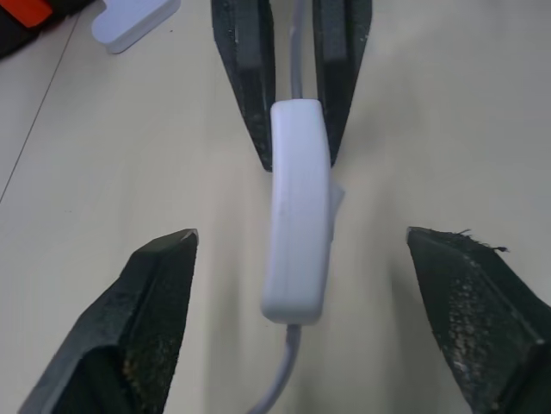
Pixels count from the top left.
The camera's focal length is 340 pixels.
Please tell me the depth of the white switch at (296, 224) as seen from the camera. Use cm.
8.2 cm
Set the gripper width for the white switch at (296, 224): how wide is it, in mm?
15 mm
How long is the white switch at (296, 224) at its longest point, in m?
0.059 m
